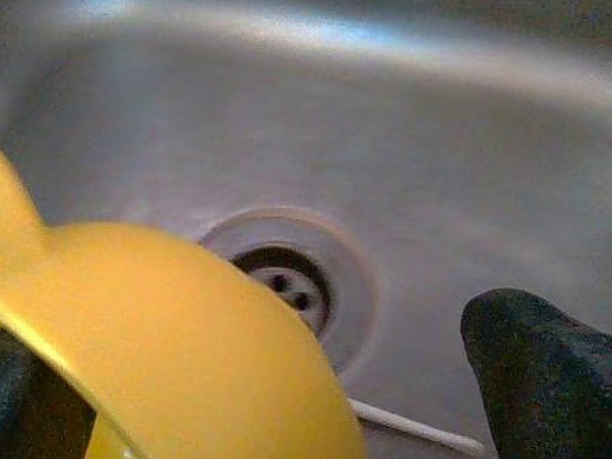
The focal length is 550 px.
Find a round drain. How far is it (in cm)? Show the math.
Location: (285, 249)
Endpoints: (246, 214), (368, 330)
Size in the image = sqrt((368 - 246)**2 + (330 - 214)**2) = 168 px
Physical size ~ 7.4 cm
Distance = focal length * physical size / size in the image = 550 * 7.4 / 168 = 24.2 cm
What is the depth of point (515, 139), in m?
0.240
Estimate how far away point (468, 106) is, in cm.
24.6
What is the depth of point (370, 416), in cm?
19.3
